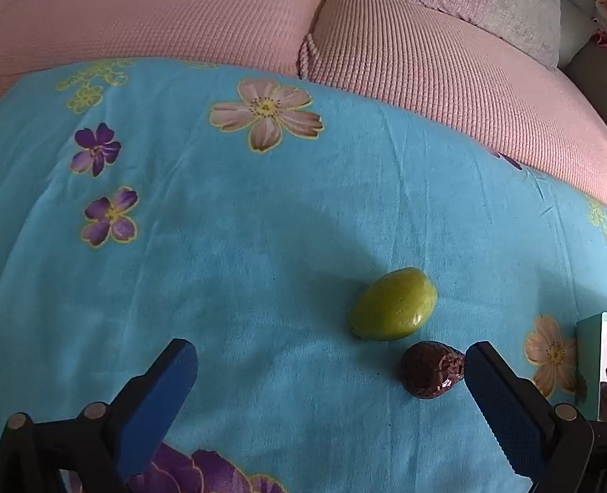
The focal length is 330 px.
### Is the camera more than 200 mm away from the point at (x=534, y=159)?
yes

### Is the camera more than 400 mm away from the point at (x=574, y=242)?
no

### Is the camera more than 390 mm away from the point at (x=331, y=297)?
no

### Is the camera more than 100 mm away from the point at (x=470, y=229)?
yes

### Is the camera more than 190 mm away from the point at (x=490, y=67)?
yes

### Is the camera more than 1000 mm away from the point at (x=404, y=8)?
no

